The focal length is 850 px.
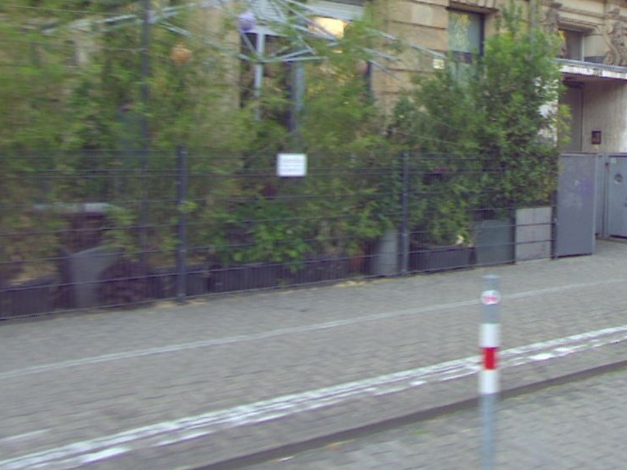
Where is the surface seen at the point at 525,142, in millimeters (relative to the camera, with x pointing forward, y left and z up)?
(9712, -2490, 1034)

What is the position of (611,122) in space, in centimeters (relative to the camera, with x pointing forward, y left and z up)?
(1592, -580, 210)

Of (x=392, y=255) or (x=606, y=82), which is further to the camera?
(x=606, y=82)

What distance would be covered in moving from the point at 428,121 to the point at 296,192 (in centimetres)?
188

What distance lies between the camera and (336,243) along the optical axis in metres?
8.52

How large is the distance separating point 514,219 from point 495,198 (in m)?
0.33

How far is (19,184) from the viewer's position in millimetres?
6613

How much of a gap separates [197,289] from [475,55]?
4520mm

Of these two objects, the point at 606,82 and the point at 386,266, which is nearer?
the point at 386,266

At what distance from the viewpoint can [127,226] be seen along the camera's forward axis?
715 centimetres

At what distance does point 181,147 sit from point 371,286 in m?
2.21

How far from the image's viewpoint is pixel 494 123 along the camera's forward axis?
930 centimetres

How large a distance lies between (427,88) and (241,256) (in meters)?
2.98

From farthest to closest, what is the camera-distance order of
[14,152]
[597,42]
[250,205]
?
[597,42]
[250,205]
[14,152]

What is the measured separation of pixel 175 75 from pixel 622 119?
11084 mm

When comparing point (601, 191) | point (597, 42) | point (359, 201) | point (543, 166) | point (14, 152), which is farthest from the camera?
point (597, 42)

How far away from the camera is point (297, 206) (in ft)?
26.4

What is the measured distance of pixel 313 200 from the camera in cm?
805

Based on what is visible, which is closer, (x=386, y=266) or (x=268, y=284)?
(x=268, y=284)

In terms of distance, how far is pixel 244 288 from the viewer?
307 inches

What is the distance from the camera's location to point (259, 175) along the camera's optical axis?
328 inches

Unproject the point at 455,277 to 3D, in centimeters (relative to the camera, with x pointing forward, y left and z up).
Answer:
(866, -147, -42)

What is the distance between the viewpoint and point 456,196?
923cm
